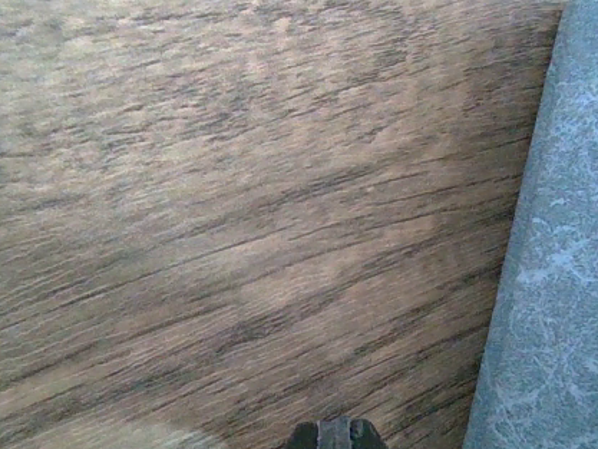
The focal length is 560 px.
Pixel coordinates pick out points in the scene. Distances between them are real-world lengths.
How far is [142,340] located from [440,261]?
5.7cm

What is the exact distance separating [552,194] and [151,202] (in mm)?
59

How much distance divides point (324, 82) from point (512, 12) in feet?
0.158

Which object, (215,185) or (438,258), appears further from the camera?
(438,258)

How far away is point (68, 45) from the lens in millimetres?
77

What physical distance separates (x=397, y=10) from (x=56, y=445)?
89mm

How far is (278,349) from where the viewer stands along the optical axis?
92 millimetres

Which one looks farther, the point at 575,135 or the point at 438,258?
the point at 438,258

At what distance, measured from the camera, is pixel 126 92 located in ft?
0.266

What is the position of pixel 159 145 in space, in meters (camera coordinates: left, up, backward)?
(0.020, 0.011, -0.083)

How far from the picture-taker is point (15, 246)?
0.075 metres

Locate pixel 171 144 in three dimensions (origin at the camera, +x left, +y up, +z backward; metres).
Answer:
(0.019, 0.012, -0.084)

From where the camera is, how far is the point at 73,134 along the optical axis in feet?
0.256

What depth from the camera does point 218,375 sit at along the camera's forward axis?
88mm

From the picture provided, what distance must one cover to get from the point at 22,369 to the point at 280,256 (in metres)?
0.040

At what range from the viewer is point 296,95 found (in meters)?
0.093

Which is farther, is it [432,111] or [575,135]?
[432,111]

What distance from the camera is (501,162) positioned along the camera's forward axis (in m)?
0.114

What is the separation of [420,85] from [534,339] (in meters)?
0.051

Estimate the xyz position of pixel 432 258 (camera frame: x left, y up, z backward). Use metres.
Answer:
(-0.026, -0.007, -0.106)

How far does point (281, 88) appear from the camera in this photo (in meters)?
0.092
